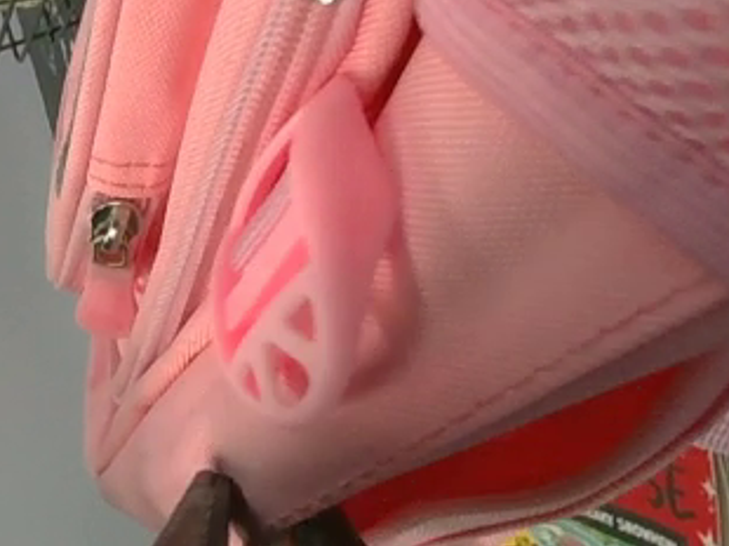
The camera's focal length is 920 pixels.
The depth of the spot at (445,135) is 4 inches.
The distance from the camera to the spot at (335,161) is 4 inches.
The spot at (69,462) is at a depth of 34 inches.
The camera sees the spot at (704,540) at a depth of 12 inches.
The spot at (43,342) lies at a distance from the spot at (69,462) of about 5 inches.
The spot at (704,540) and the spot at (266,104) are 10 inches apart.
